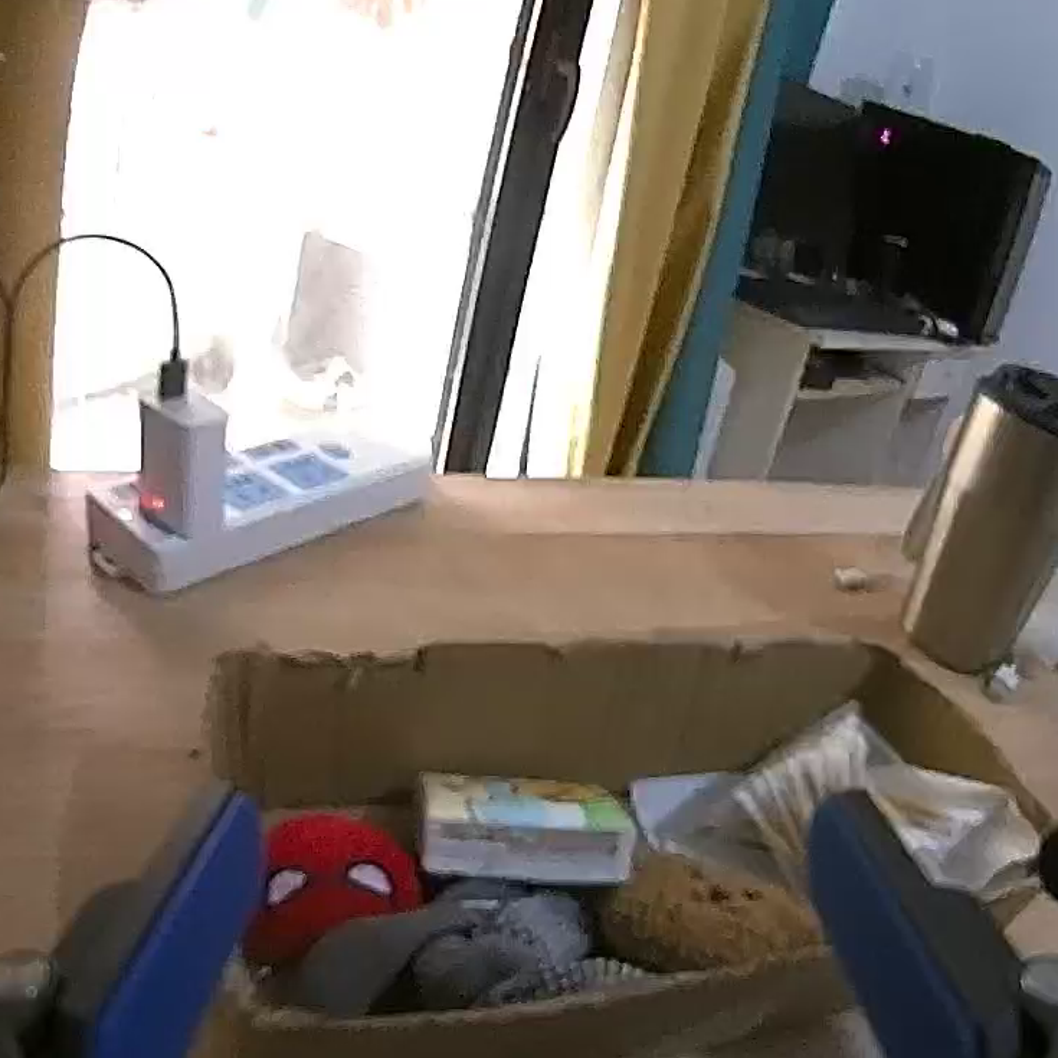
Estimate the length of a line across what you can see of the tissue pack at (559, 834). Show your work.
Real span ≈ 6.7 cm
Opposite edges: (420, 824), (639, 840)
Apparent span = √((639 − 420)² + (840 − 824)²) = 220 px
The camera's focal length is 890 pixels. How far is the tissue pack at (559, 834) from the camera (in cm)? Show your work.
Depth = focal length × real span / apparent span = 890 × 6.7 / 220 = 27.1 cm
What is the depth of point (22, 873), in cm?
24.1
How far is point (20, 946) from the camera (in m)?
0.219
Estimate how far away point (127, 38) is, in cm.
122.7
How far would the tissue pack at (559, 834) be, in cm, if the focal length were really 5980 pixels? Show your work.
Depth = focal length × real span / apparent span = 5980 × 6.7 / 220 = 182.1 cm
